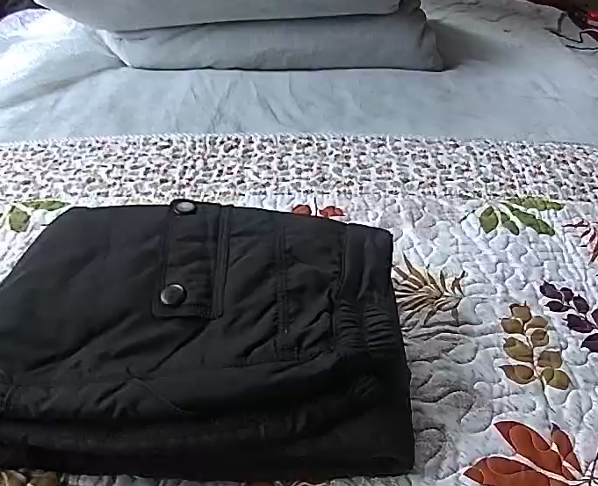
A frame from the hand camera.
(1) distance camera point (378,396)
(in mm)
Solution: 336
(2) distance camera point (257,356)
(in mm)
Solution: 334
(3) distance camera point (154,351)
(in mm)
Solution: 344
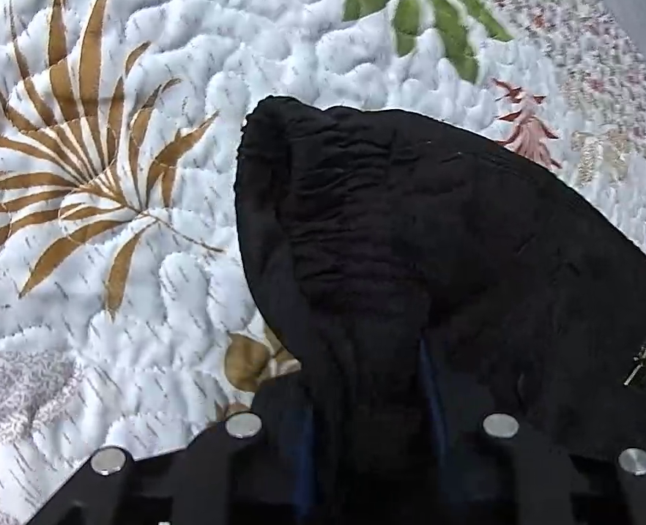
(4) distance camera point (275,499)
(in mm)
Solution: 69
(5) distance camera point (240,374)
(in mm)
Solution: 141
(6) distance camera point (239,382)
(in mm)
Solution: 140
